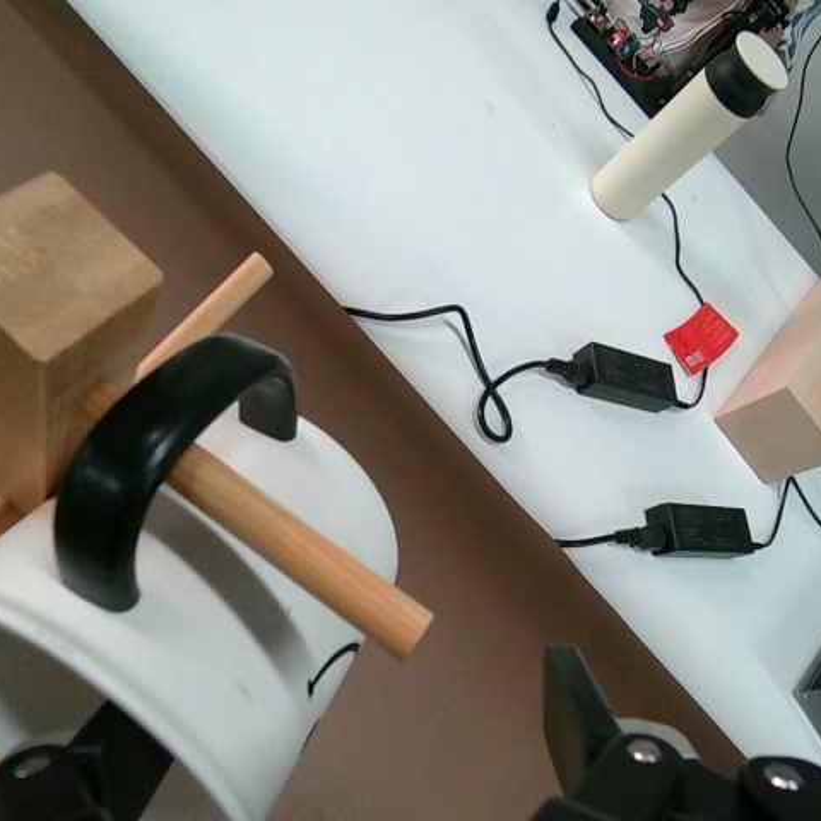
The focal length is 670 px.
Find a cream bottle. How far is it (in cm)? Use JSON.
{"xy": [685, 129], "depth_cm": 67.2}
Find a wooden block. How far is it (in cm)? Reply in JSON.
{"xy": [820, 368], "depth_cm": 69.1}
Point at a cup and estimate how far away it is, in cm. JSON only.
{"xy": [197, 685], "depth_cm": 12.3}
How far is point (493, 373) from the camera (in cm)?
60.1
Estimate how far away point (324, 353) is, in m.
0.518
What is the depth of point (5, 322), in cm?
9.5
